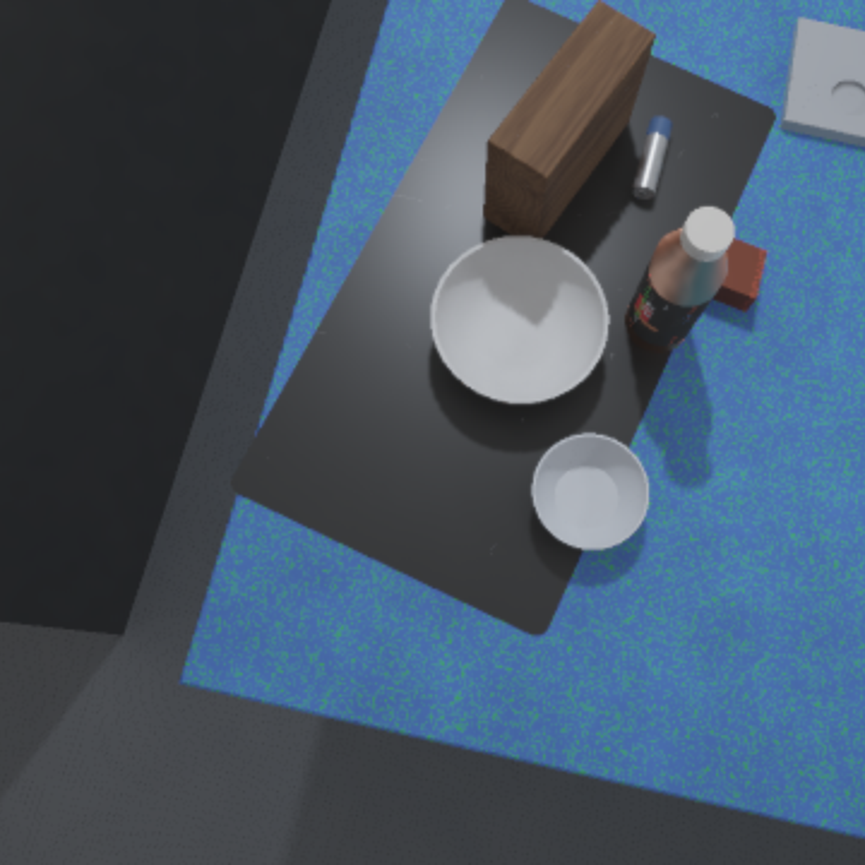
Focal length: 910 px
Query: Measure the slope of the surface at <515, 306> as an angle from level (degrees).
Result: Approximately 0°.
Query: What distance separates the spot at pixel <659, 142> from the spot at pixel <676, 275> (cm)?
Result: Approximately 18.7 centimeters.
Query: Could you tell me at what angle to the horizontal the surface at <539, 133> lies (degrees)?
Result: Approximately 0°.
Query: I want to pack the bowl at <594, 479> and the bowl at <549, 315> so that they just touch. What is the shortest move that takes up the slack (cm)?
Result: Approximately 3.0 centimeters.
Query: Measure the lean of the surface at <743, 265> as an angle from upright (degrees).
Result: Approximately 65°.
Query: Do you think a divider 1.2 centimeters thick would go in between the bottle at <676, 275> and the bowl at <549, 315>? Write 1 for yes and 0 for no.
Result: 1
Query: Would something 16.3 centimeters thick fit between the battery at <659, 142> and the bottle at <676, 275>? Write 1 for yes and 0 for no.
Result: 0
